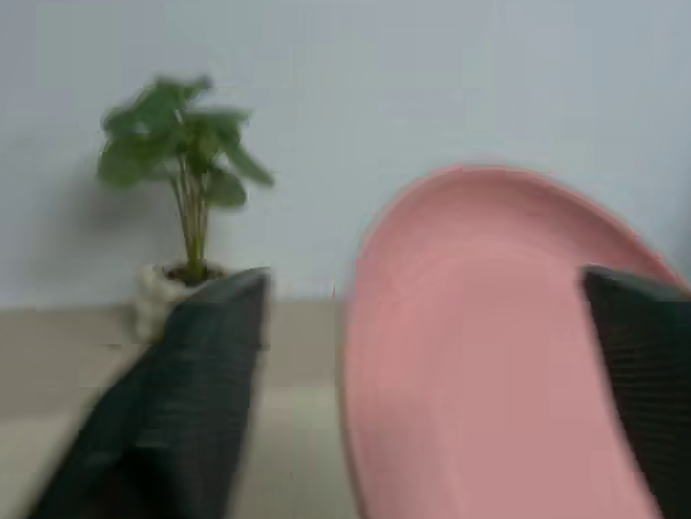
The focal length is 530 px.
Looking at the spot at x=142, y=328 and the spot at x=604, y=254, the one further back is the spot at x=142, y=328.
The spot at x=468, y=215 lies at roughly 201 mm from the camera.
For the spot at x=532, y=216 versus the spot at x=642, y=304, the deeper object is the spot at x=532, y=216.
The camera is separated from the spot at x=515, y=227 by 211 mm.
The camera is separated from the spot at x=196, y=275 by 559 mm.
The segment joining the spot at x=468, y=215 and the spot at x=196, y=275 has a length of 412 mm.
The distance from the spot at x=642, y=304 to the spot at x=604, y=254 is 147 mm.
